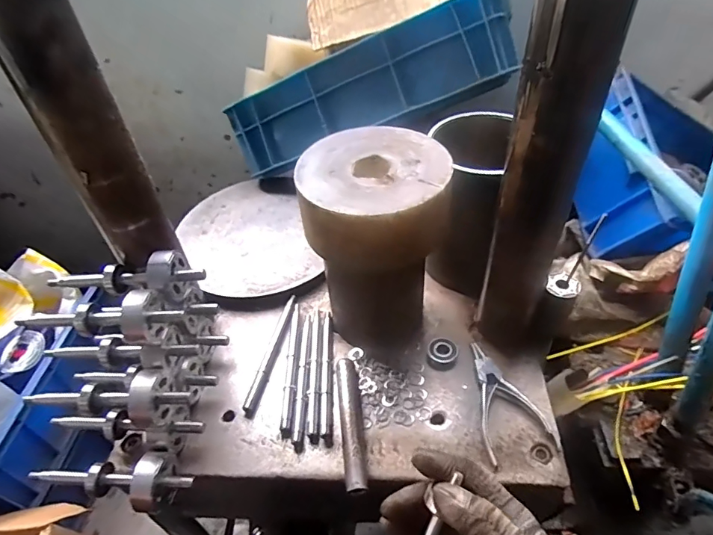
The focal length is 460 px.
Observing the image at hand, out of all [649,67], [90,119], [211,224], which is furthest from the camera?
[649,67]

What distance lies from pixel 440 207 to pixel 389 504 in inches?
9.53

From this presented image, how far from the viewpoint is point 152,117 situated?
0.964 meters

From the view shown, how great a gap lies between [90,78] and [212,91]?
698mm

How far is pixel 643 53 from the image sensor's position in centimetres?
105.3

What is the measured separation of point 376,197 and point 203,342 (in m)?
0.274

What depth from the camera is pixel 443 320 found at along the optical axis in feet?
1.893

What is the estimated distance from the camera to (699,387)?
0.462 m

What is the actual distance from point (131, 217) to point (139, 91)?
583mm

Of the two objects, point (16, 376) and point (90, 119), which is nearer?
point (90, 119)

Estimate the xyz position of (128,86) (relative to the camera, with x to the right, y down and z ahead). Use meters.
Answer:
(-0.440, -0.349, 0.894)

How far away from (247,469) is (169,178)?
0.843m

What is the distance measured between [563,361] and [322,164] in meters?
0.425

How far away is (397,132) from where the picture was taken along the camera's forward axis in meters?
0.471

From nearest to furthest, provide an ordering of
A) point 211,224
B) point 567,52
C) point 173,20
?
1. point 567,52
2. point 211,224
3. point 173,20

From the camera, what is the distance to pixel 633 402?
566 mm

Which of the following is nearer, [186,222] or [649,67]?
[186,222]

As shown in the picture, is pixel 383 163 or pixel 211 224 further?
pixel 211 224

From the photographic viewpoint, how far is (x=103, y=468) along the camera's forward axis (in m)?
0.450

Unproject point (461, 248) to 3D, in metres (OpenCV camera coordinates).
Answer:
(0.134, -0.024, 0.592)

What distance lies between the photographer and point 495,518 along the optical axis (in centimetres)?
28.4

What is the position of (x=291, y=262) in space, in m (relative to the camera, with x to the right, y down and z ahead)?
(-0.088, -0.007, 0.630)

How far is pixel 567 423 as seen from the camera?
574 millimetres
